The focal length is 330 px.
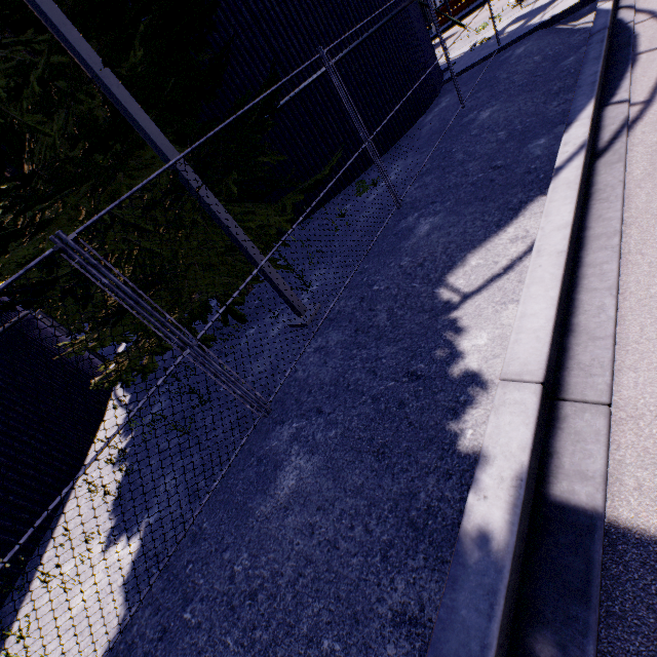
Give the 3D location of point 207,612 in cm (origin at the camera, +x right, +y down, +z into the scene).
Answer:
(-116, 272, 315)

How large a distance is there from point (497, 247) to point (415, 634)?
15.1ft

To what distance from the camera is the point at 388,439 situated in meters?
3.53

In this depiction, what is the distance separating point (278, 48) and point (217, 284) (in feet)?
23.8

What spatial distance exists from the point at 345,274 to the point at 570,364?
420 cm

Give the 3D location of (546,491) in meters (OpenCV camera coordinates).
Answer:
(1.55, 1.16, 2.33)

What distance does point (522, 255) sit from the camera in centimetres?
451

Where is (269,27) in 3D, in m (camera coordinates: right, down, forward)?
(-1.53, -7.82, 8.53)

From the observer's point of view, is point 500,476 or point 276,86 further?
point 276,86

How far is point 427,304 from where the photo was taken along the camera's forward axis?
16.1 feet

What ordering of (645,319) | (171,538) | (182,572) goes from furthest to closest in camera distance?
1. (171,538)
2. (182,572)
3. (645,319)

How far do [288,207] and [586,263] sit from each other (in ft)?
16.4

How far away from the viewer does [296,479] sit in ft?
11.9

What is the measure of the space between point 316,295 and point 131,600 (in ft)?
16.6

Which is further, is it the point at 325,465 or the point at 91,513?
the point at 91,513

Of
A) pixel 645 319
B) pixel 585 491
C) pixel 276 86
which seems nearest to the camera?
pixel 585 491

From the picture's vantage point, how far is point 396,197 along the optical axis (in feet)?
23.1

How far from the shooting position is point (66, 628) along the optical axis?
4.02 meters

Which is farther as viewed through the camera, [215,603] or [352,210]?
[352,210]

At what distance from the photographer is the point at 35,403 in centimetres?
720

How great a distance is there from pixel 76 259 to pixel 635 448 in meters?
4.91

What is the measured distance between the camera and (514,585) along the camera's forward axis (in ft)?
6.79

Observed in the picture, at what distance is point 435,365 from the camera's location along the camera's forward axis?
13.0ft
